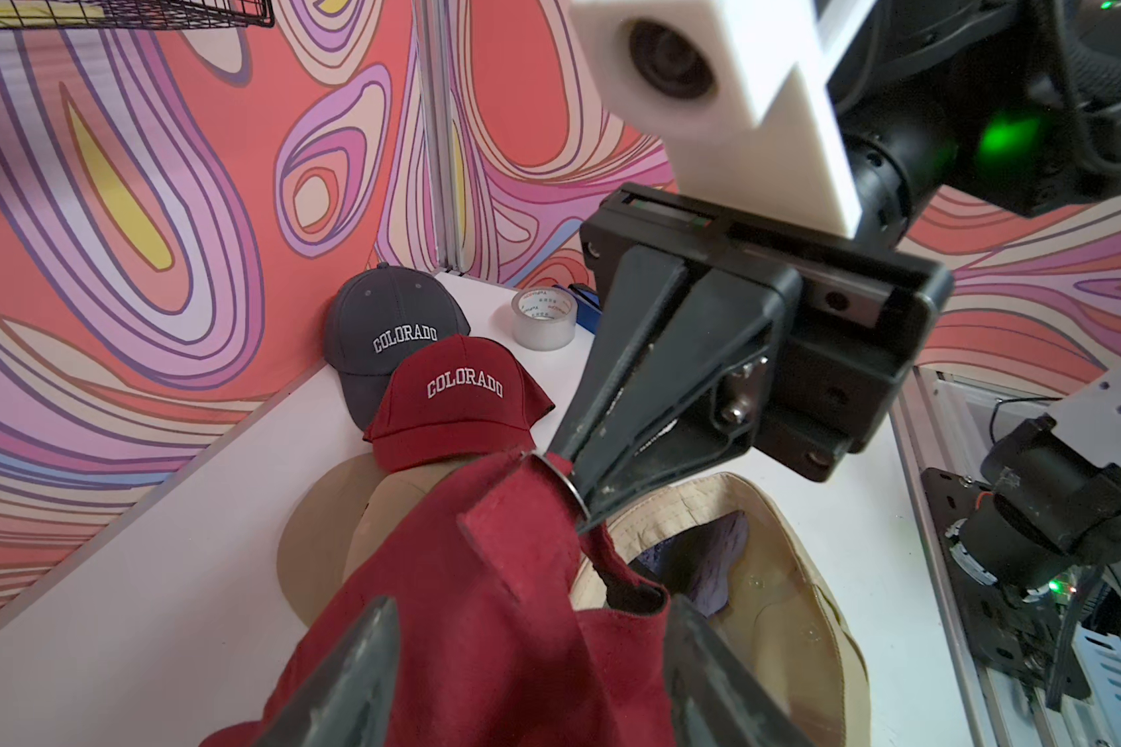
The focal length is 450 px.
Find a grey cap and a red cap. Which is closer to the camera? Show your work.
Grey cap: at (396, 311), depth: about 55.1 cm
Red cap: at (462, 402), depth: about 44.3 cm
Comparison: 44.3 < 55.1
Answer: red cap
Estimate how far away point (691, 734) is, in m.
0.08
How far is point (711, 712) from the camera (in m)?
0.07
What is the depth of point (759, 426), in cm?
15.5
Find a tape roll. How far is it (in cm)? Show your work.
Location: (542, 305)
Edge pixels: (513, 319), (575, 319)
Span in pixels = 575 - 513 = 62 px
Physical span: about 8.8 cm
Depth = focal length * physical span / span in pixels = 450 * 8.8 / 62 = 63.9 cm
